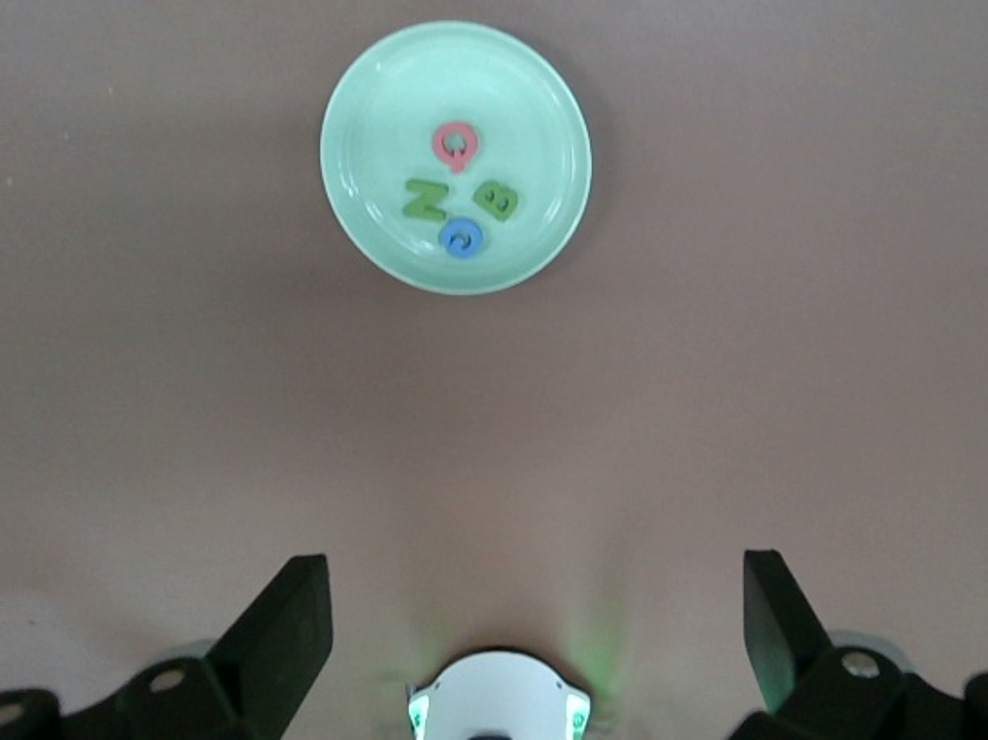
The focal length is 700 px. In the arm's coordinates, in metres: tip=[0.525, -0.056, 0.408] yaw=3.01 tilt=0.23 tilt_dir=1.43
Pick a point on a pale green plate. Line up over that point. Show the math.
Pale green plate: at (377, 116)
Going straight down, the gripper lands at: (563, 209)
Gap right in the picture: about -0.136 m
Gap up in the picture: about 0.070 m
Picture right, in the arm's axes = (cos(yaw), sin(yaw)) = (cos(3.01), sin(3.01)) = (-0.991, 0.131)
Picture up, in the arm's axes = (-sin(yaw), cos(yaw)) = (-0.131, -0.991)
Move = gap right * picture right + gap up * picture up = -0.136 * (-0.991, 0.131) + 0.070 * (-0.131, -0.991) = (0.126, -0.087) m
New position = tip + move = (0.525, -0.056) + (0.126, -0.087) = (0.651, -0.143) m
Distance to move = sqrt(0.126^2 + (-0.087)^2) = 0.153 m
Already lined up (within 0.02 m)? 0.153 >= 0.02, so no
